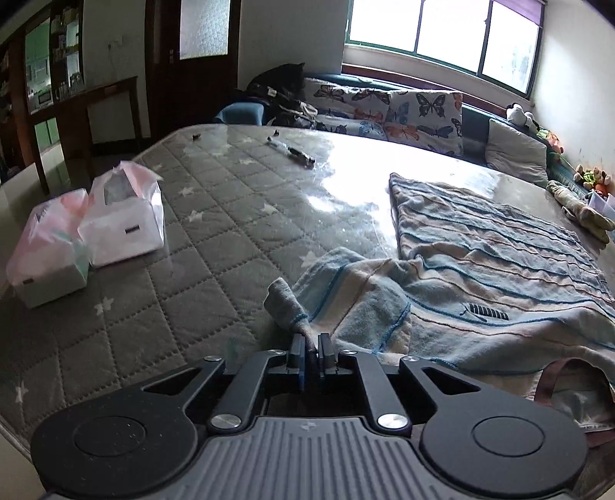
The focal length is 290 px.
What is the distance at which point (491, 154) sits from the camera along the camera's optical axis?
1.707m

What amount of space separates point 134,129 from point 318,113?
5.597 ft

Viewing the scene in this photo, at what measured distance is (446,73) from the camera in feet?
6.608

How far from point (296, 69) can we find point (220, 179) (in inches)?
67.16

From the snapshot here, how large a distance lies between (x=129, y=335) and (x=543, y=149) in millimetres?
2640

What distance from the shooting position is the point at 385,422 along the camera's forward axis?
58 millimetres

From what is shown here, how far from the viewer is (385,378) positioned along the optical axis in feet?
0.273

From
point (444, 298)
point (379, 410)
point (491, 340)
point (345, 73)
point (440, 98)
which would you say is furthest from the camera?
point (345, 73)

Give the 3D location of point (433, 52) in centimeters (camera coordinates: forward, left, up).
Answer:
(200.2, -119.9, 212.5)

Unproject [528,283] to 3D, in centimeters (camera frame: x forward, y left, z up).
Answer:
(27.7, -26.6, -1.6)

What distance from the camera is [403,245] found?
302 millimetres

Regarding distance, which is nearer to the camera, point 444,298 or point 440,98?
point 444,298

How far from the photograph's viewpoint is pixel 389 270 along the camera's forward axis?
251 millimetres

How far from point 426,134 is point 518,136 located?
0.815 metres

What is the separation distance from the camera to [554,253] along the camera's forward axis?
0.337m

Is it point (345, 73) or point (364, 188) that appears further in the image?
point (345, 73)

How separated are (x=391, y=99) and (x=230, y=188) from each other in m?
1.743

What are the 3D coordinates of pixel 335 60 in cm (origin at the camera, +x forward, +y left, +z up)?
(167.0, -17.9, 151.6)

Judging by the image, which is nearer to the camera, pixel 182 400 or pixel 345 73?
pixel 182 400

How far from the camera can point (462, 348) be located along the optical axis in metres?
0.181

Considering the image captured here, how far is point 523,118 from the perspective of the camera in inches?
63.27

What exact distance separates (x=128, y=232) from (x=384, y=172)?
0.396 metres

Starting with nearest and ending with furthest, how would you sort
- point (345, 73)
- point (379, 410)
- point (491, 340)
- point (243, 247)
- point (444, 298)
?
point (379, 410) < point (491, 340) < point (444, 298) < point (243, 247) < point (345, 73)
